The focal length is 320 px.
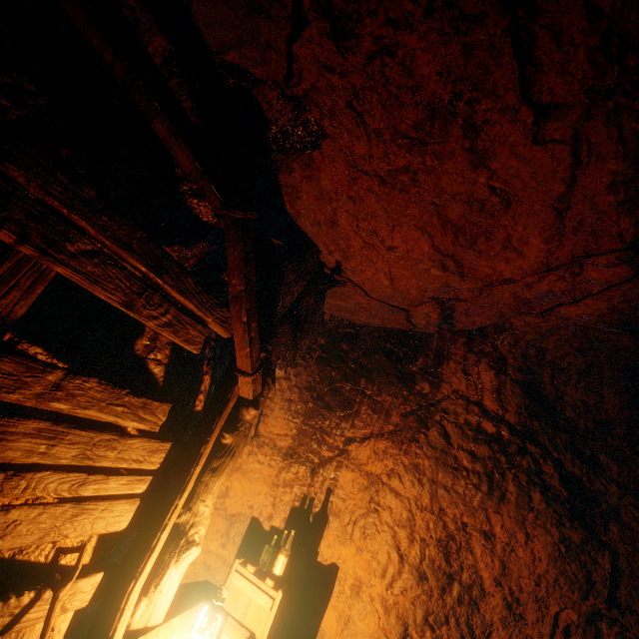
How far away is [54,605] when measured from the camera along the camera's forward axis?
2.11 metres

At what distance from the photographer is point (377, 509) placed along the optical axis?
397 cm

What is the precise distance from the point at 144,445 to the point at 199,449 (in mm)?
508

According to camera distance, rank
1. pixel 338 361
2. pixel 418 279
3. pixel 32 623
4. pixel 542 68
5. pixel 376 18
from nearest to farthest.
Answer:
pixel 542 68 < pixel 376 18 < pixel 32 623 < pixel 418 279 < pixel 338 361

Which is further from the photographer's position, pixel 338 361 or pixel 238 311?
pixel 338 361

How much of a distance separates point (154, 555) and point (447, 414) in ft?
11.6

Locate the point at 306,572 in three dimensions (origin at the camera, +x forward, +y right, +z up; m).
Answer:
(4.14, -0.17, -3.28)

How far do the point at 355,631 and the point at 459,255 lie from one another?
13.5ft

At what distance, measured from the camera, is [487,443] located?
385cm

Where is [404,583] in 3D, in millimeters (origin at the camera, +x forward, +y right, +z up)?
(3555, 950, -2938)

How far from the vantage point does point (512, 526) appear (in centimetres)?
358

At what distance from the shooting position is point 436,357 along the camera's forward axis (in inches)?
179

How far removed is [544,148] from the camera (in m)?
1.78

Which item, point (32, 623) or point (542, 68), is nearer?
point (542, 68)

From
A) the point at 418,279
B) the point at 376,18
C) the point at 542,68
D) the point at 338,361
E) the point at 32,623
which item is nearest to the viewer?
the point at 542,68

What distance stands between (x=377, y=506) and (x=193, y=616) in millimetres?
2214

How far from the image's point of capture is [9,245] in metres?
1.60

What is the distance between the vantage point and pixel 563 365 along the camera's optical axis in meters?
3.84

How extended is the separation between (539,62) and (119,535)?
4204mm

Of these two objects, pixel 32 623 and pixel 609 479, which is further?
pixel 609 479

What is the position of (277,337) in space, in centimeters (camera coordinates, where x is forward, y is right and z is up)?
(372, -49, -21)

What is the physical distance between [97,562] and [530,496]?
169 inches

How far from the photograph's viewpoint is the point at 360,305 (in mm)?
4820
